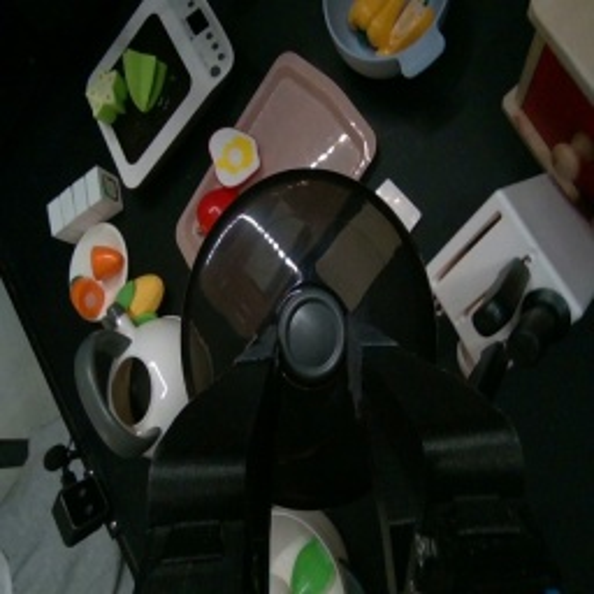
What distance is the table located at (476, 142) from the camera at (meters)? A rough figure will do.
0.34 meters
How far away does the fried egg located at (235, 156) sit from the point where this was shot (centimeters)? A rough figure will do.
40 centimeters
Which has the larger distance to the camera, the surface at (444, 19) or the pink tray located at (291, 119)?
the pink tray located at (291, 119)
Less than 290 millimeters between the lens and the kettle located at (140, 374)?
no
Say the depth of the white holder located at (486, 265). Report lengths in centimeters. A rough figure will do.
23 centimeters
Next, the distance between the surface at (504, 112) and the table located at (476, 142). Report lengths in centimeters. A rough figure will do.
3 centimeters
